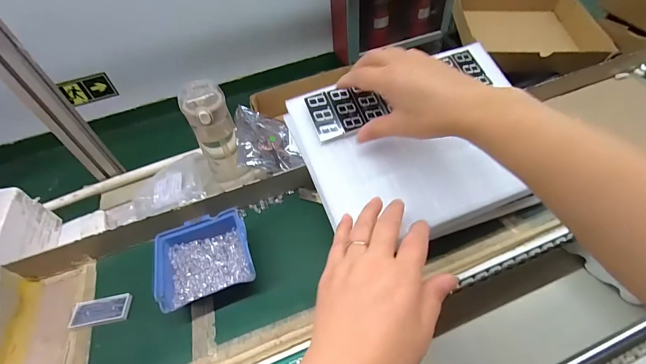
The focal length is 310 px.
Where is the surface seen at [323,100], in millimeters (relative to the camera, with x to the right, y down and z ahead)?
(1, -97, 366)

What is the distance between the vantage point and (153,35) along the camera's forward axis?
5.962 feet

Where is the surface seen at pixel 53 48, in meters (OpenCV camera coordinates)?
(-1.317, -0.650, 1.511)

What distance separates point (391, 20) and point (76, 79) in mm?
1883

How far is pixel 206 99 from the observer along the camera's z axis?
18.76 inches

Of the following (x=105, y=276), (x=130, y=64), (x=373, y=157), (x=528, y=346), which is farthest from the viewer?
(x=130, y=64)

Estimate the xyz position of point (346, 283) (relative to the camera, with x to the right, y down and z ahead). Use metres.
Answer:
(0.017, 0.073, 0.224)

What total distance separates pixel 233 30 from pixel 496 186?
2.105 m

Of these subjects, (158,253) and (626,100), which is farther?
(626,100)

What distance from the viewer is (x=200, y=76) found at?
80.95 inches

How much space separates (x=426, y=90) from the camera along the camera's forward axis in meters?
0.262

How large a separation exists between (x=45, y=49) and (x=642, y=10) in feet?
7.436

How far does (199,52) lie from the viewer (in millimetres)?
2007

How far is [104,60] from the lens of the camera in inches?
66.53

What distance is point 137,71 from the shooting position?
6.008 feet

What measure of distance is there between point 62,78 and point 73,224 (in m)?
1.520

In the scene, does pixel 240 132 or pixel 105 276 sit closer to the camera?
pixel 105 276

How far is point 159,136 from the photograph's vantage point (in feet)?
6.742

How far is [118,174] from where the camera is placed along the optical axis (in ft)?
2.171

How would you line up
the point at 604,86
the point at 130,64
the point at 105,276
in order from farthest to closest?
the point at 130,64
the point at 604,86
the point at 105,276

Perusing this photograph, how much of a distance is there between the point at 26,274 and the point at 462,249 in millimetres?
538

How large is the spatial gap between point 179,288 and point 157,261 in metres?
0.038
